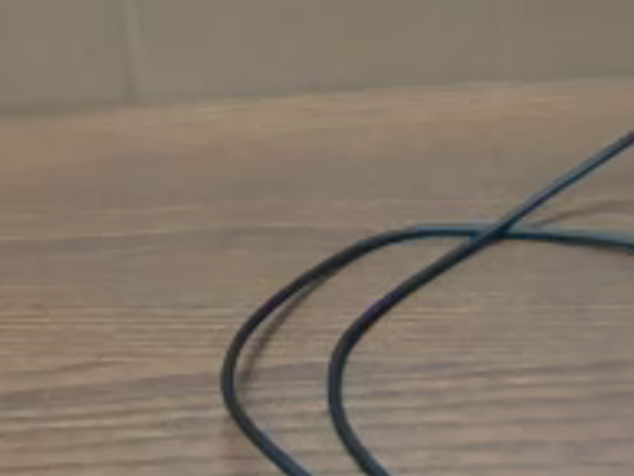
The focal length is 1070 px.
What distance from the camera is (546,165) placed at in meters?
0.534

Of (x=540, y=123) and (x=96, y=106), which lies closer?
(x=540, y=123)

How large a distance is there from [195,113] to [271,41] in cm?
6.1

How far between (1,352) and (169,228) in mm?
111

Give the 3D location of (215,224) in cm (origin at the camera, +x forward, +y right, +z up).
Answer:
(51.1, -5.0, 0.7)

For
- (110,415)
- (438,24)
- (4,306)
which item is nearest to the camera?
(110,415)

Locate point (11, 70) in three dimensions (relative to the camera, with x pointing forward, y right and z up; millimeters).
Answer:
(639, -190, 104)

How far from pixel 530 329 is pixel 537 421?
52 mm

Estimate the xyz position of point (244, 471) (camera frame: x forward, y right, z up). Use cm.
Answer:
(36.7, -2.6, -7.8)

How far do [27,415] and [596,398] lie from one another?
20.3 cm

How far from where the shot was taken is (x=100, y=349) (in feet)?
1.412

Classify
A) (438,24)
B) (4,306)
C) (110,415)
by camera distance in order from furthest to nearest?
(438,24) → (4,306) → (110,415)

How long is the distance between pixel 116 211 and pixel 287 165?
0.302ft

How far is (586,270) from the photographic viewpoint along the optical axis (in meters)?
0.457

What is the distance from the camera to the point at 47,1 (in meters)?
0.617

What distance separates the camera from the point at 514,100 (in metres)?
0.600

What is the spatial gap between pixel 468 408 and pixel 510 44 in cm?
28.8

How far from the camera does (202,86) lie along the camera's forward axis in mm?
638

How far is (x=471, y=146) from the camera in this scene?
557 millimetres

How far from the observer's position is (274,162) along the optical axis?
561 millimetres

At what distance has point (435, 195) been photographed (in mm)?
516

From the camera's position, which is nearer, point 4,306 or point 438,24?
point 4,306
